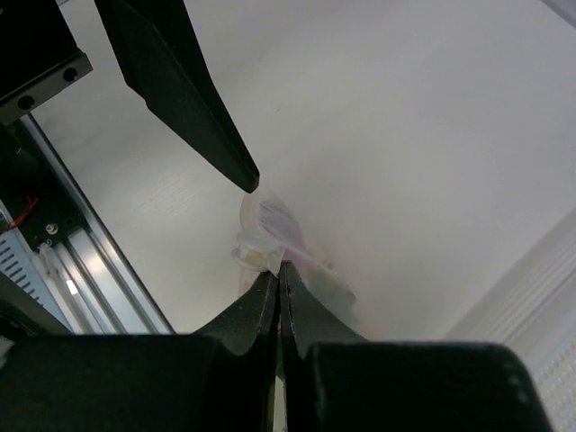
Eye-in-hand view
Prompt: Please tell me whether the surface at <339, 311> or the surface at <327, 65> is farther from the camera.
Response: The surface at <327, 65>.

Prompt: Would you say the surface at <377, 264> or the surface at <84, 84> is farther from the camera?
Response: The surface at <84, 84>.

Prompt: Please tell me the depth of the surface at <150, 186> as seen from the camera. (Unit: cm) A rough figure will do.
Response: 45 cm.

Prompt: So how far away from us is the surface at <187, 305> in this picture? (Unit: cm) A rough figure will do.
Response: 41 cm.

Prompt: what is distance of the surface at <526, 166> to the camera
(Unit: cm) A rough figure will do.
Response: 46 cm.

